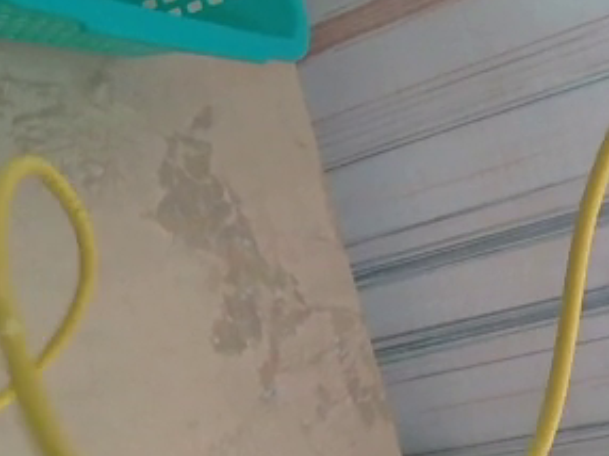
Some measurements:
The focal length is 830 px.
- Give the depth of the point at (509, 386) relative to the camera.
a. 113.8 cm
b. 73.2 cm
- b
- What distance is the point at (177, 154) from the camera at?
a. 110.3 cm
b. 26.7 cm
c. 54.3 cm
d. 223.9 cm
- c
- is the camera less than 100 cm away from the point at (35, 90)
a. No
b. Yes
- b
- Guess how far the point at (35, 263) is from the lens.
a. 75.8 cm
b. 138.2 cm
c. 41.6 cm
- c
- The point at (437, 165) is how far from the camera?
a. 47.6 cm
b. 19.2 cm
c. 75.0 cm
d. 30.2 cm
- c
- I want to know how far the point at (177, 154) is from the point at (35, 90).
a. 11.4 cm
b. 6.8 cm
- a
